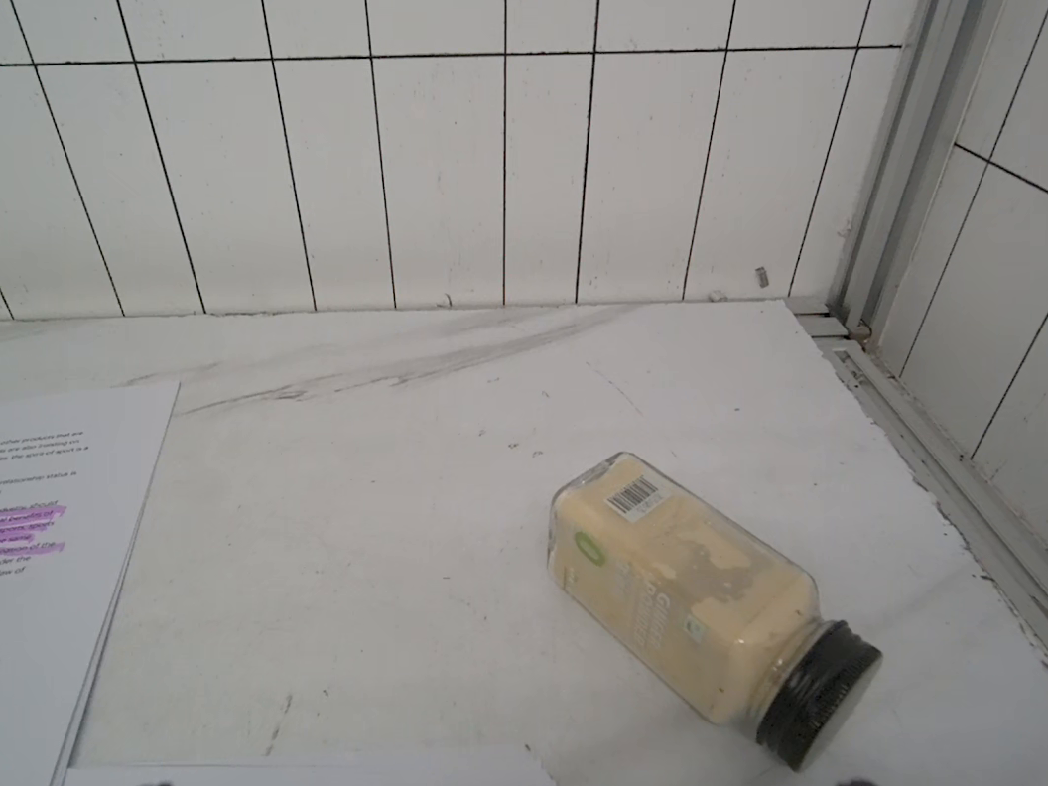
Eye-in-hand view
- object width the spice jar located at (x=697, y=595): 5.3 centimeters.
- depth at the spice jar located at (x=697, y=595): 20.0 centimeters.
